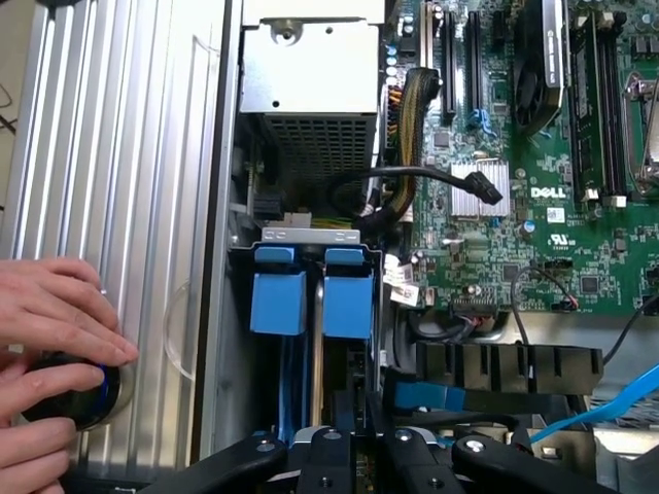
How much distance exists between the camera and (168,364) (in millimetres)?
341

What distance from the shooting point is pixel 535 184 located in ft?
1.053

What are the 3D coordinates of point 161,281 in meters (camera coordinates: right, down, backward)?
(-0.146, 0.026, -0.353)

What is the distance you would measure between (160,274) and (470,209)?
0.872 ft

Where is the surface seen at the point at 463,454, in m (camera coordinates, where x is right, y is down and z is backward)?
(0.033, 0.050, -0.099)

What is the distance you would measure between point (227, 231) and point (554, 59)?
0.783 feet

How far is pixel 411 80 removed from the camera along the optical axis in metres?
0.253

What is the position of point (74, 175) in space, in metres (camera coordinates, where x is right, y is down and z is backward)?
(-0.235, -0.071, -0.371)

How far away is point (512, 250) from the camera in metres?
0.314

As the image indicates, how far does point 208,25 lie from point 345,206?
236 millimetres

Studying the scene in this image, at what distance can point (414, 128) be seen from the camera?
24.9 cm

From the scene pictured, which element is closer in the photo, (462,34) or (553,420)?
(553,420)

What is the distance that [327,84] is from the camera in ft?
0.604

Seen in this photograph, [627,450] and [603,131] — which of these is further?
[603,131]

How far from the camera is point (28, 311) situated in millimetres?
272

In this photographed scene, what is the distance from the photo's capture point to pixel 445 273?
0.315 metres

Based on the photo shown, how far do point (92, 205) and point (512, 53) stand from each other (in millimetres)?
391

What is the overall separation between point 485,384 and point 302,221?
0.141 m

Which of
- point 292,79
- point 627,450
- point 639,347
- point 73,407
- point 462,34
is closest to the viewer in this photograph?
point 292,79

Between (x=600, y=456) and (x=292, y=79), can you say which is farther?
(x=600, y=456)

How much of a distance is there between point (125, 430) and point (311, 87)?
31.5 centimetres

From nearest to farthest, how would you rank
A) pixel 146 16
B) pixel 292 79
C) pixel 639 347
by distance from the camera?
1. pixel 292 79
2. pixel 639 347
3. pixel 146 16

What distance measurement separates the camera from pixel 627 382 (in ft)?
1.009
